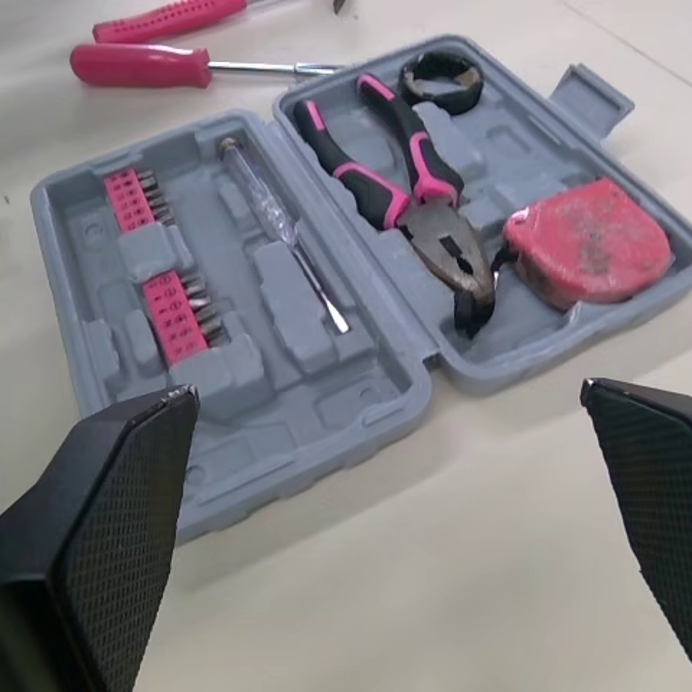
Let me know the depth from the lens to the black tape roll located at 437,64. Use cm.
Approximately 32 centimetres.
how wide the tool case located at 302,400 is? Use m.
Probably around 0.26 metres.
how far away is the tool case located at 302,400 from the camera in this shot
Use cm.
Its depth is about 22 centimetres.
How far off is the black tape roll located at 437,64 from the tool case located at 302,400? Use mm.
Best guess: 218 millimetres.
